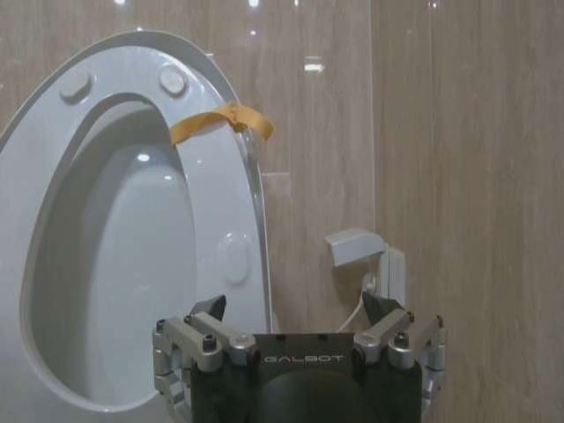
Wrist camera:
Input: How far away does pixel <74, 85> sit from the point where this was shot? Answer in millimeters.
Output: 340 millimeters.
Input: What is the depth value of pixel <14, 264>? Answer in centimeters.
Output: 31.4 centimeters.
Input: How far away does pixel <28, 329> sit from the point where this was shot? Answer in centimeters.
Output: 31.3 centimeters.
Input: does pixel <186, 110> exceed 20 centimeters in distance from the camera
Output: Yes.
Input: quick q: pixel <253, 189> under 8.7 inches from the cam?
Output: No.
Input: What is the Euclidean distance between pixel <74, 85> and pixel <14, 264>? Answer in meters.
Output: 0.167 meters.
